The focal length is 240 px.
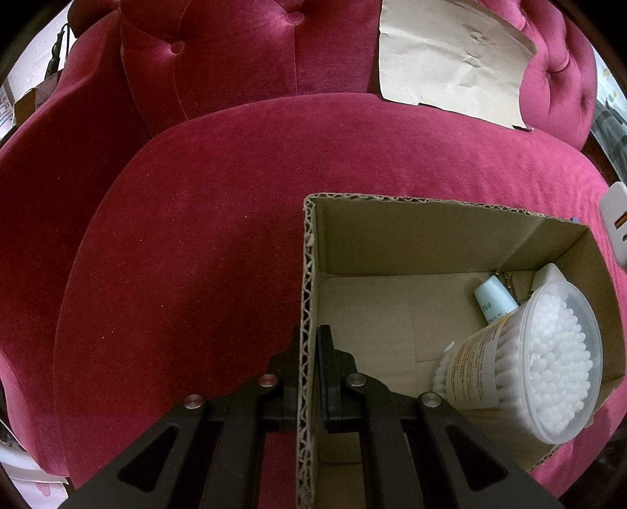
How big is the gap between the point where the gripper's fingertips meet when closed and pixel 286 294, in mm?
29

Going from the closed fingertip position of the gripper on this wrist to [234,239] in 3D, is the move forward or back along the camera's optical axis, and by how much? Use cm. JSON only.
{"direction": "forward", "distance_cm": 3.7}

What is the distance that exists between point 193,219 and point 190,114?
10.49 inches

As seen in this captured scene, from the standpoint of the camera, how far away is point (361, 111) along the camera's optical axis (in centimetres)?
24.7

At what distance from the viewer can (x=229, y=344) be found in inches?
5.19

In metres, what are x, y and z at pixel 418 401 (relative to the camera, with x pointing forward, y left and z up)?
(0.064, -0.035, -0.042)

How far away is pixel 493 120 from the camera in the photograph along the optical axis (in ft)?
0.807

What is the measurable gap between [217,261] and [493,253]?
0.183m

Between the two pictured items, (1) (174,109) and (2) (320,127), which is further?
(1) (174,109)

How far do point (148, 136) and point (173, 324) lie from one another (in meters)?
0.376

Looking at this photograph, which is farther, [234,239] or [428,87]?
[428,87]

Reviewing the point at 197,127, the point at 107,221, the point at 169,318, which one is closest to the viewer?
the point at 169,318

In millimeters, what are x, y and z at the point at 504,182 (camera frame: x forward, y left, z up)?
(184, -208, 94)

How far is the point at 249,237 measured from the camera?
167mm

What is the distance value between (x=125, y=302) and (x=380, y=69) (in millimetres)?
399

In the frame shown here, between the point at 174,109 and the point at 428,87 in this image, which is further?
the point at 174,109

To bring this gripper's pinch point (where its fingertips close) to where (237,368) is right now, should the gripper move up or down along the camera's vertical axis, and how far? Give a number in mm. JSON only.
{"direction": "down", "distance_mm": 21}

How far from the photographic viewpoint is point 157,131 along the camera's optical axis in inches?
12.33

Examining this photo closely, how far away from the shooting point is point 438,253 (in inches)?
4.80

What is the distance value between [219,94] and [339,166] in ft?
0.867

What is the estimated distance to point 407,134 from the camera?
21.9 cm

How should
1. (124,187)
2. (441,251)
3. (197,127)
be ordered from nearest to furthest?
(441,251), (124,187), (197,127)

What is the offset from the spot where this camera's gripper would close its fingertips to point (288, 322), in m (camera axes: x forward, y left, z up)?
(0.006, 0.013, 0.005)

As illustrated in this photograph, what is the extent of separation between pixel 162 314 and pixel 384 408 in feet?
0.487

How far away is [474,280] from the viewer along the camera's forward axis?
0.456 feet

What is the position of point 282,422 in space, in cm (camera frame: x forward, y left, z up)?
(6.1, 0.8, -4.5)

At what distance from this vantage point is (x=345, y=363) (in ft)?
0.289
